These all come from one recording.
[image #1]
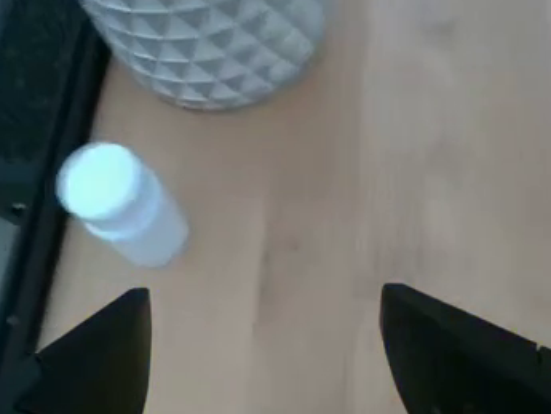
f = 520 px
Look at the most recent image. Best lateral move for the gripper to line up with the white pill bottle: left.
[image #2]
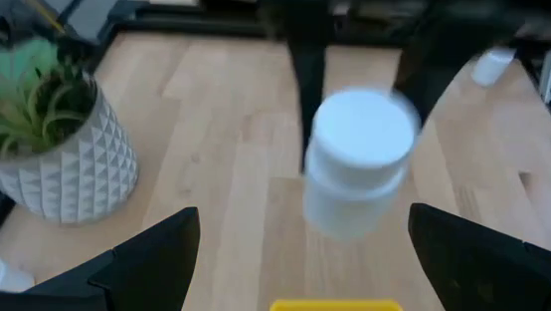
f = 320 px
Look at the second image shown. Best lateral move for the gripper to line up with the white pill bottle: right.
